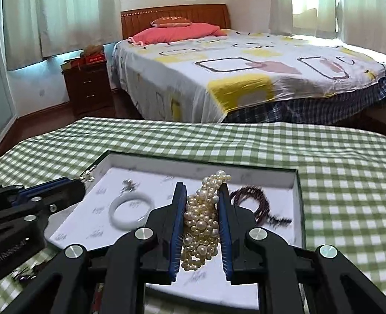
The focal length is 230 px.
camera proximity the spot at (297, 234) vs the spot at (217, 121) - The spot at (297, 234)
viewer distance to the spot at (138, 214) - 13 inches
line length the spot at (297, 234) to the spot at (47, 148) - 23 inches
